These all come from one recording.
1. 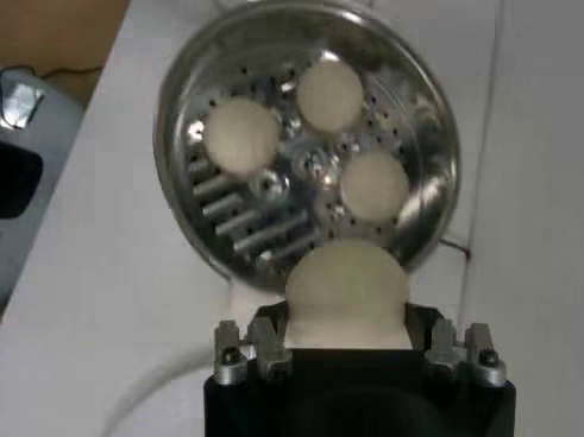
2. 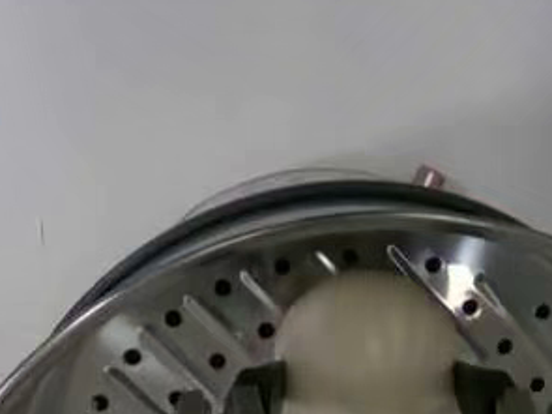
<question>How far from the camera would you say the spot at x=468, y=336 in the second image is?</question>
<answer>~255 mm</answer>
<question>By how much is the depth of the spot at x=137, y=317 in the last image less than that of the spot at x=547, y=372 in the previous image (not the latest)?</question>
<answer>171 mm</answer>
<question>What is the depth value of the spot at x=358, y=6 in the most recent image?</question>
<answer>~380 mm</answer>
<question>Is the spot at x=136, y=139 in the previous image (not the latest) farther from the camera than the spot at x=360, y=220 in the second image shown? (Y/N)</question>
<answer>Y</answer>
